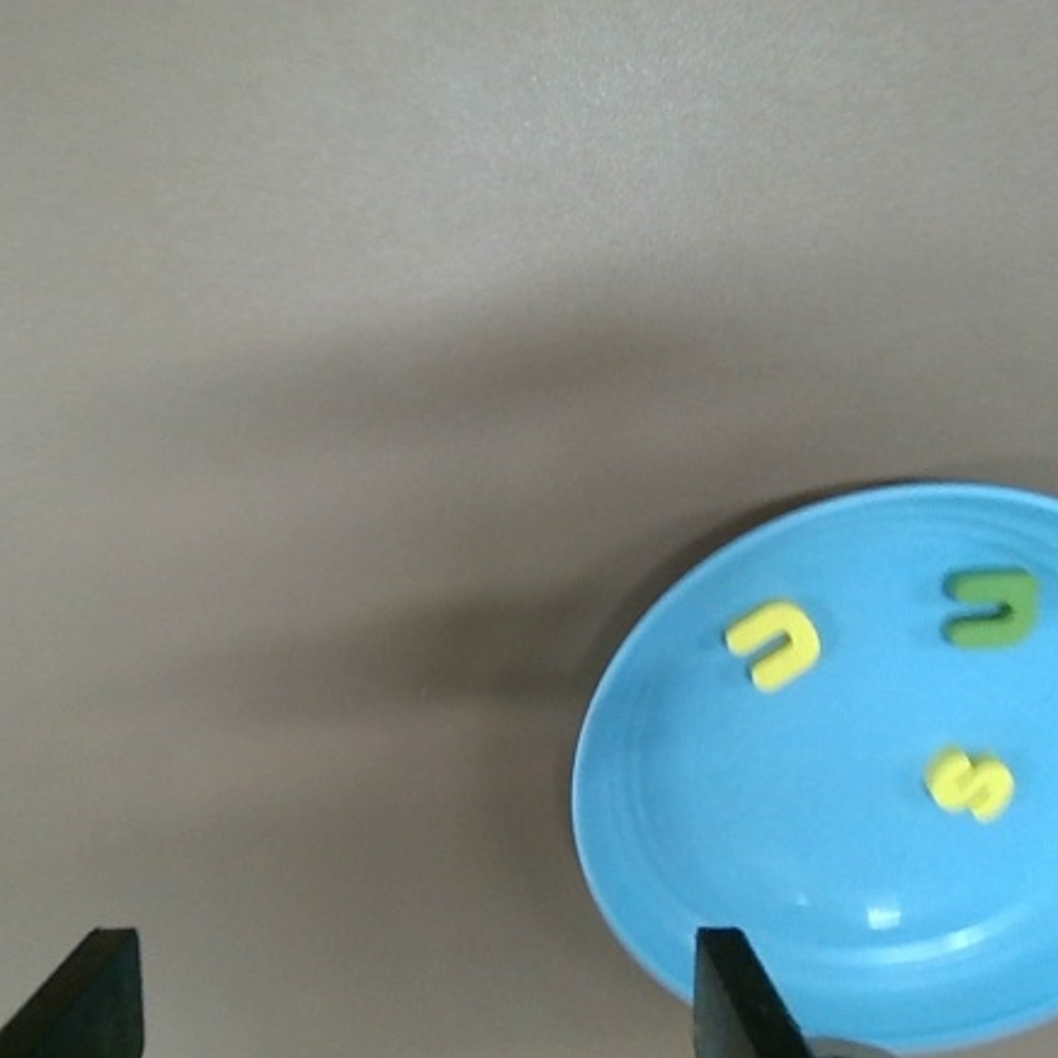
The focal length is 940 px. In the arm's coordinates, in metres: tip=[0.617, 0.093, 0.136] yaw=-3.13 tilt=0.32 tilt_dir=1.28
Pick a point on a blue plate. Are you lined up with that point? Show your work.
Blue plate: pixel (923, 738)
Going straight down, the gripper lands at: (490, 619)
Offset right in the image ~ 0.137 m
Offset up in the image ~ -0.038 m
Image right, in the arm's axes = (cos(yaw), sin(yaw)) = (cos(-3.13), sin(-3.13)) = (-1.000, -0.012)
Image up, in the arm's axes = (-sin(yaw), cos(yaw)) = (0.012, -1.000)
Move = offset right * image right + offset up * image up = 0.137 * (-1.000, -0.012) + (-0.038) * (0.012, -1.000) = (-0.137, 0.036) m
Target = tip + move = (0.617, 0.093) + (-0.137, 0.036) = (0.480, 0.129) m
Length of the move = sqrt((-0.137)**2 + 0.036**2) = 0.142 m
Lined up (within 0.02 m)? 0.142 >= 0.02, so no
